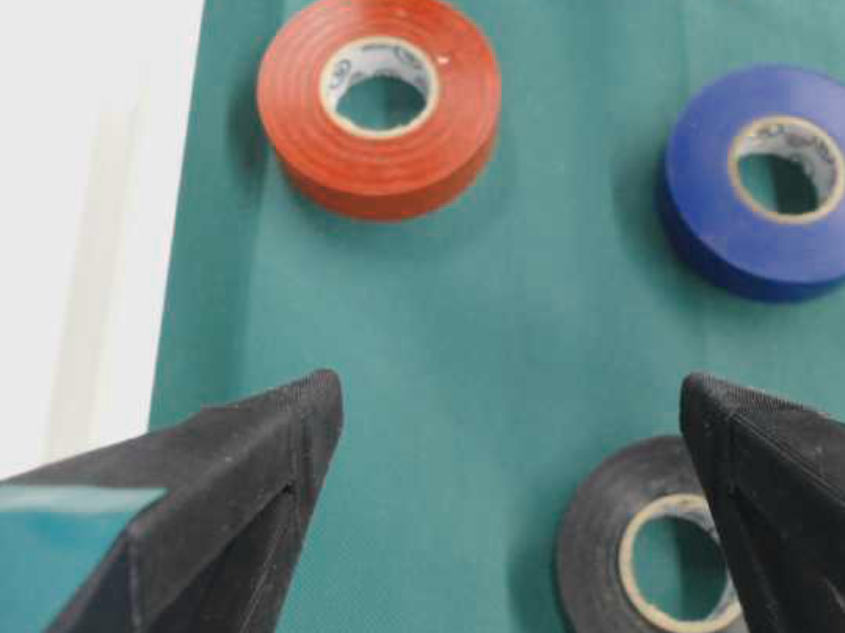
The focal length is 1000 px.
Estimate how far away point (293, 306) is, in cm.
30.1
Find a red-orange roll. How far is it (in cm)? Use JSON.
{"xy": [402, 173], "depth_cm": 29.6}
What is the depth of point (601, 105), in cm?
33.0
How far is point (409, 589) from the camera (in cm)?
27.6
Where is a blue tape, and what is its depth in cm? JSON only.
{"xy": [761, 256], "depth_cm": 29.4}
